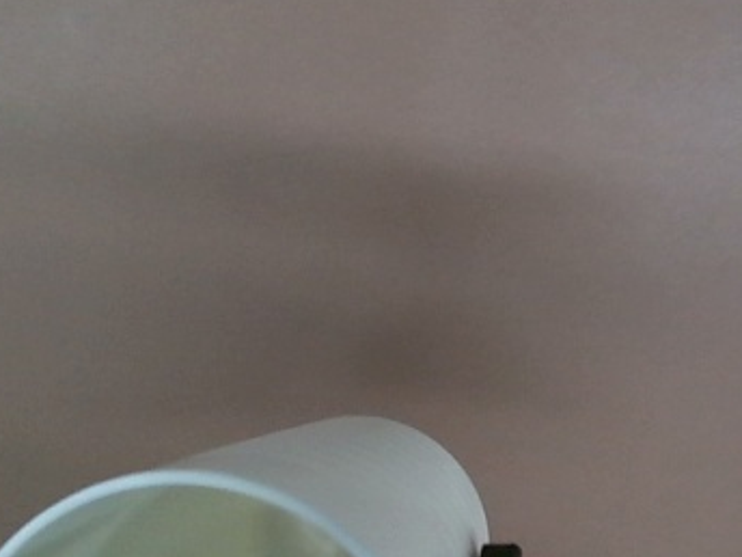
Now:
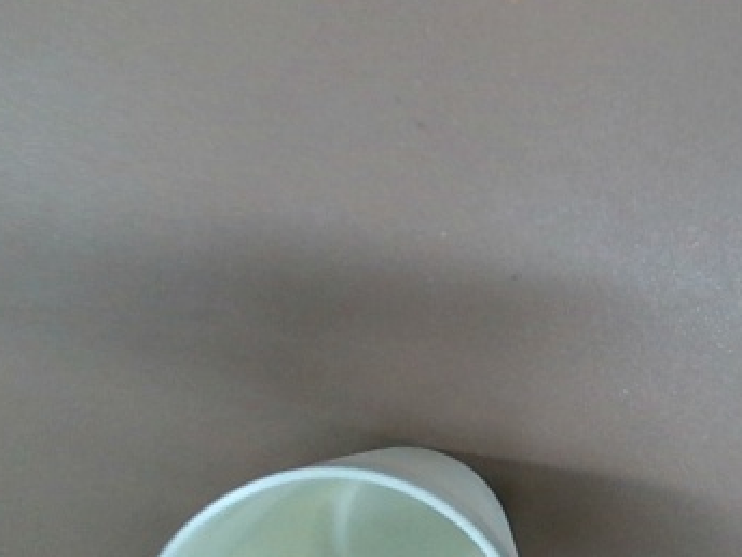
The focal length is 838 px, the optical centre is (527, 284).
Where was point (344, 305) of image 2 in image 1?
[482, 140]
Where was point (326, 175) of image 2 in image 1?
[466, 61]
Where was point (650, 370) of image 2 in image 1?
[667, 167]
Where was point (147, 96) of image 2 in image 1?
[352, 18]
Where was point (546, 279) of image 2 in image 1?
[603, 116]
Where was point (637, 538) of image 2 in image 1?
[663, 266]
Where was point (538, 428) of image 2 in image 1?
[602, 205]
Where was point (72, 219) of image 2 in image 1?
[314, 98]
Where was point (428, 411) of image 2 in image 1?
[536, 199]
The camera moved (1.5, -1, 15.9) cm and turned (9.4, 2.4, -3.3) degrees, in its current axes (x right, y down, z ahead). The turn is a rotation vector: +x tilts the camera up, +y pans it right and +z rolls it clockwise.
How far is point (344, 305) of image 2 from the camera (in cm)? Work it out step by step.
Same point in image 1: (482, 140)
Lens distortion: small
Corrected for the turn = (482, 140) rotated by (-9.4, -2.4, 3.3) degrees = (452, 275)
Parallax in x = 452 - 344 = 108 px
Pixels from centre = 452 - 527 = -75 px
Depth = (focal length · move right - pixels from centre · move ahead) / parallax = (838 · 1.5 - (-75) · 15.9) / 108 = (1257 - (-1192.5)) / 108 = 2449.5 / 108 = 22.7 cm
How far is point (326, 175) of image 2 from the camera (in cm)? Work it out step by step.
Same point in image 1: (466, 61)
Lens distortion: small
Corrected for the turn = (466, 61) rotated by (-9.4, -2.4, 3.3) degrees = (442, 199)
Parallax in x = 442 - 326 = 116 px
Pixels from centre = 442 - 527 = -85 px
Depth = (focal length · move right - pixels from centre · move ahead) / parallax = (838 · 1.5 - (-85) · 15.9) / 116 = (1257 - (-1351.5)) / 116 = 2608.5 / 116 = 22.5 cm
